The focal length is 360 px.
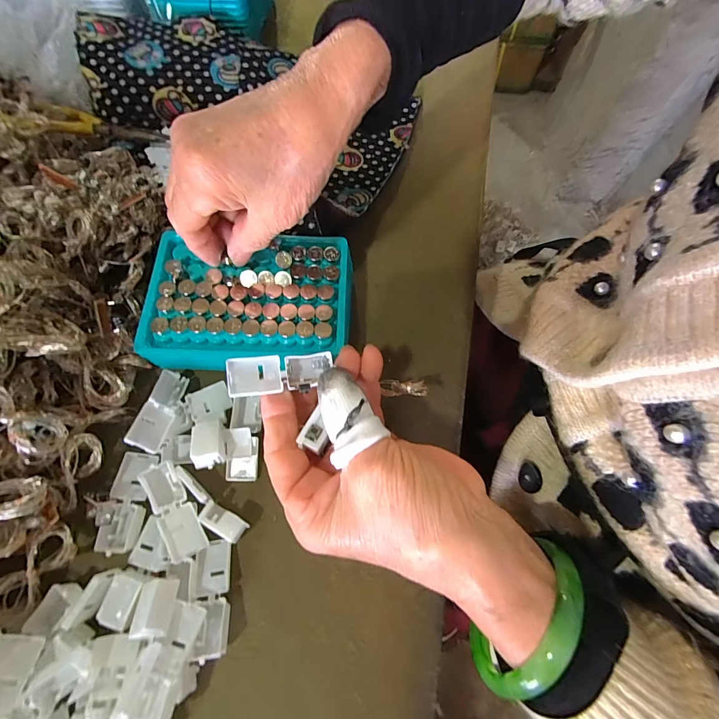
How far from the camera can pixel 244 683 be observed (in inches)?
7.67

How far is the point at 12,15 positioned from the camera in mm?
314

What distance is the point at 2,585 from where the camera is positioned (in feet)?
0.629

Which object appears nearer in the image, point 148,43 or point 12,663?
point 12,663

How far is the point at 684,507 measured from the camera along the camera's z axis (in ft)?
0.489

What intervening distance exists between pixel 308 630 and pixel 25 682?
0.437 ft

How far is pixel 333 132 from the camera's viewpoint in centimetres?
18.3

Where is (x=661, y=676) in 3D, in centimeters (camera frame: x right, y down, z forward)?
(14.3, 15.0, 17.0)

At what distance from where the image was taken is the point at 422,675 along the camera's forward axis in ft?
0.646

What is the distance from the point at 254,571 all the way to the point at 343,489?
102 mm

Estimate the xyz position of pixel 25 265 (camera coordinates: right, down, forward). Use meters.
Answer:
(-0.204, -0.057, 0.220)

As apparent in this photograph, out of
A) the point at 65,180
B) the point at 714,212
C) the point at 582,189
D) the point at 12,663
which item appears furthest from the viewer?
the point at 582,189

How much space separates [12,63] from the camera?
0.314 m

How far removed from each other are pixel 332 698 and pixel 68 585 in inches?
6.13

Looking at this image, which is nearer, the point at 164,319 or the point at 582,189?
the point at 164,319

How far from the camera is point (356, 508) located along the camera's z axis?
0.157 meters

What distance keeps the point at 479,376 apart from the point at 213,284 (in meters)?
0.241

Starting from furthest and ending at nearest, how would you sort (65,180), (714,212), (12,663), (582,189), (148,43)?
(582,189) > (148,43) > (65,180) > (12,663) > (714,212)

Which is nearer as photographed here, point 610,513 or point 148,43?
point 610,513

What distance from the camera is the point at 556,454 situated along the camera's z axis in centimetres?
25.7

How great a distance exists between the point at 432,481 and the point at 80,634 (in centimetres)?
20.8

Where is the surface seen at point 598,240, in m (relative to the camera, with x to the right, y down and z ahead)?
(0.166, -0.082, 0.250)

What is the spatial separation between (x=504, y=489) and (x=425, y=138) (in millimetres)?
336
